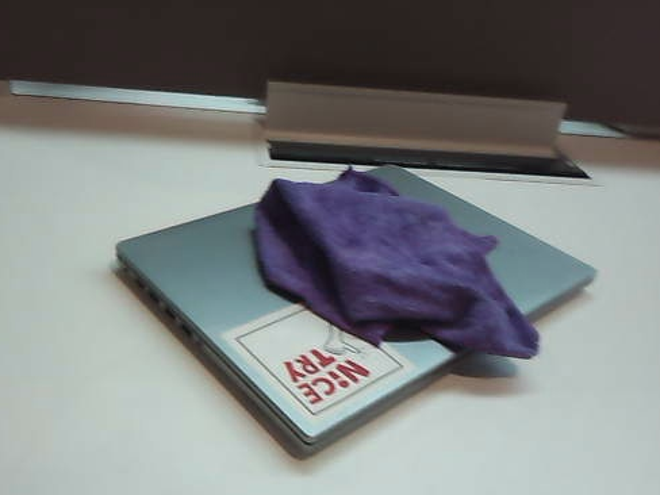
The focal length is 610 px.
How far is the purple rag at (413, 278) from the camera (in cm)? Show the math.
Real span ~ 22.5 cm
Opposite edges: (259, 207), (537, 336)
Apparent span = sqrt((537 - 259)**2 + (336 - 207)**2) = 306 px
Distance = focal length * real span / apparent span = 610 * 22.5 / 306 = 44.9 cm
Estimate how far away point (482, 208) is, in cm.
57.9
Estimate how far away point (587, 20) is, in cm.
71.8
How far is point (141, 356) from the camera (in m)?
0.40
